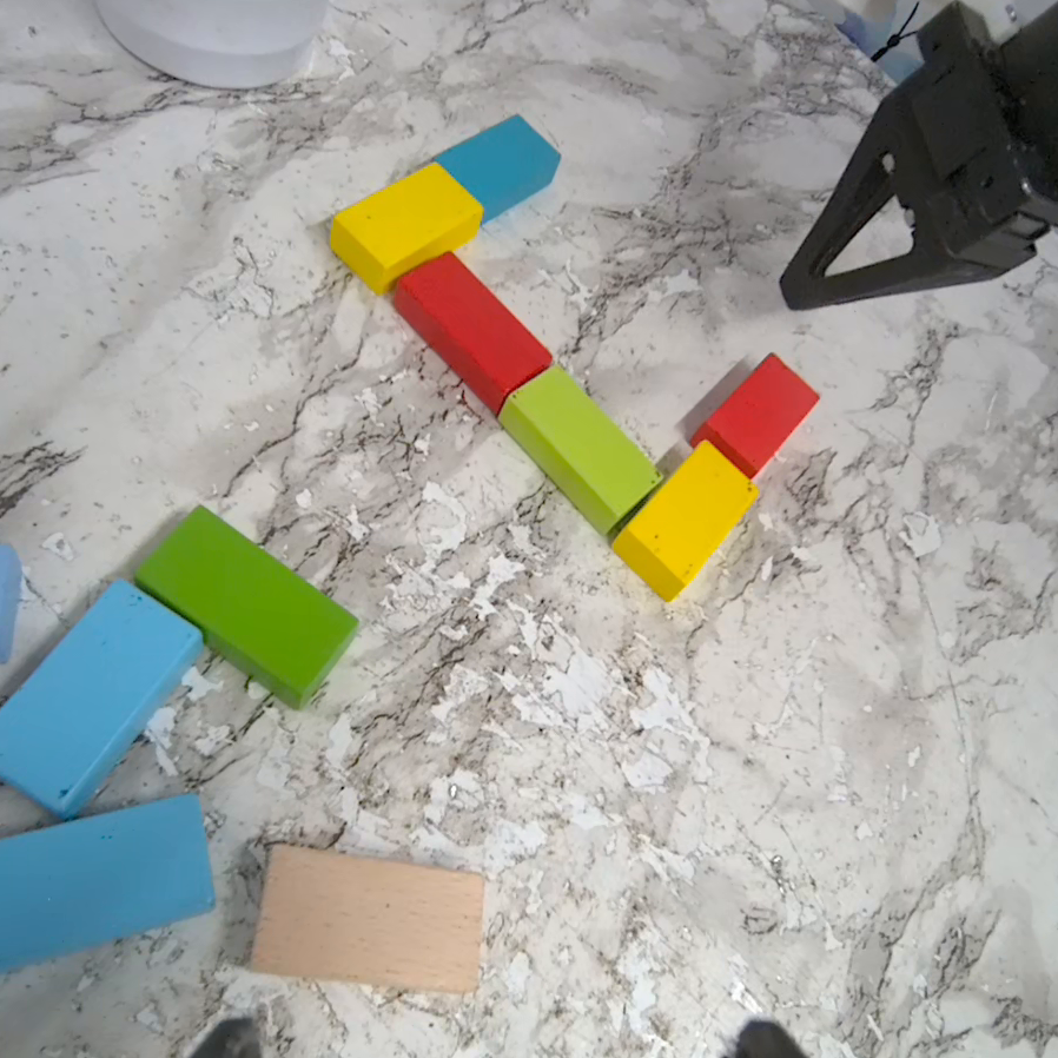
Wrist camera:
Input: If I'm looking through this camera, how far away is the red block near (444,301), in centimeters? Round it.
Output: Close to 31 cm.
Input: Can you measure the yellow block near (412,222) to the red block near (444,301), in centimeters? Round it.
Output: ~4 cm
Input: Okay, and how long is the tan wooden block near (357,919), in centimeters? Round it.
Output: Maybe 6 cm.
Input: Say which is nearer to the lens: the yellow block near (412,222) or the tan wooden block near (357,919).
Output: The tan wooden block is the nearer one.
